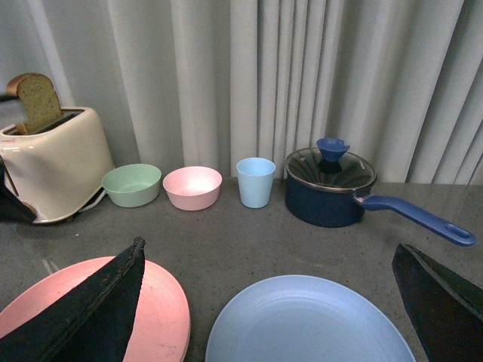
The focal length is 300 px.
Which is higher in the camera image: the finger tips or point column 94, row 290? The finger tips
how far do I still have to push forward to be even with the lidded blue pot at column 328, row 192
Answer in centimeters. 36.2 cm
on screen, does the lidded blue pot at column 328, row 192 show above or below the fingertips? Above
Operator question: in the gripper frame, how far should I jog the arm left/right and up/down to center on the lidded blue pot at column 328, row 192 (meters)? Right 0.139 m, down 0.199 m
